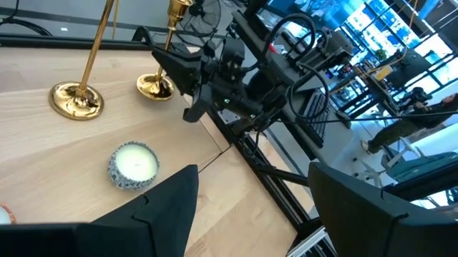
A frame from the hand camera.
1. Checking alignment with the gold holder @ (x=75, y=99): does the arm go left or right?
left
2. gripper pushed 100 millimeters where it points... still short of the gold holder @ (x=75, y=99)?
yes
